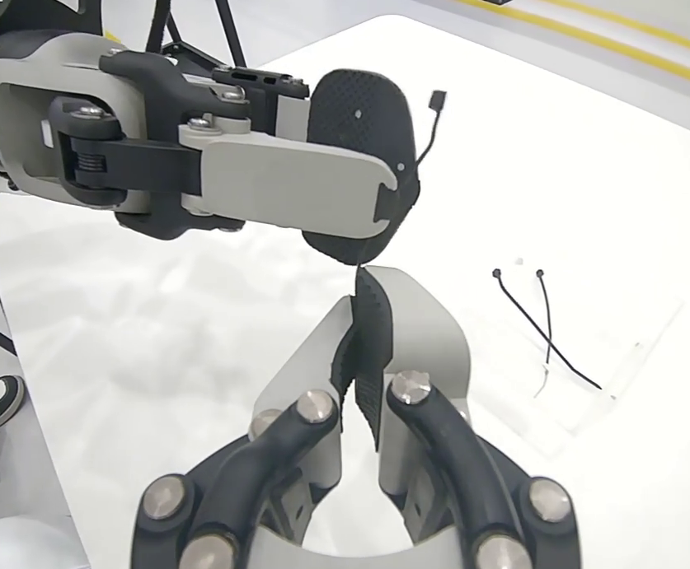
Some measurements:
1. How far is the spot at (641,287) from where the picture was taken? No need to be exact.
27 centimeters
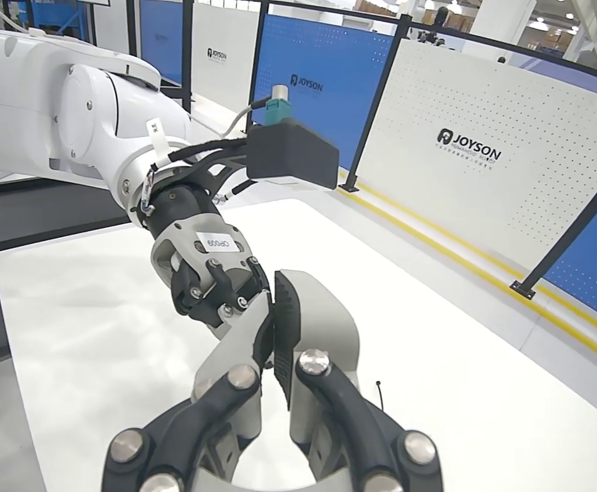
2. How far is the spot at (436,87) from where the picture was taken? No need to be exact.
169 centimeters
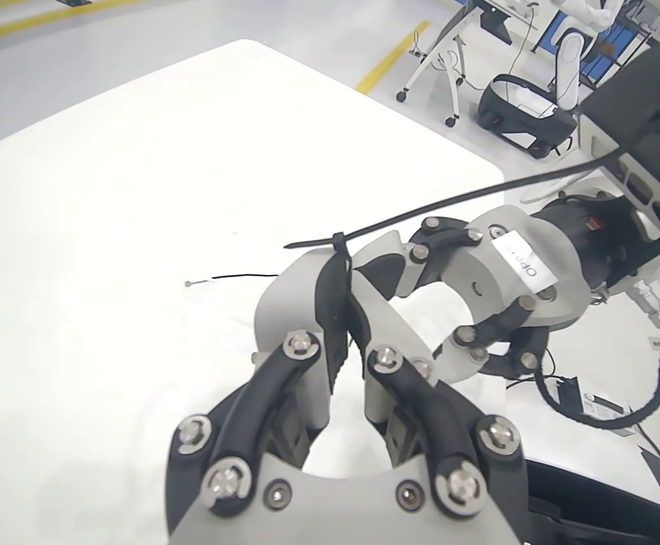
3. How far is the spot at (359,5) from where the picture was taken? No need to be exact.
345 centimeters
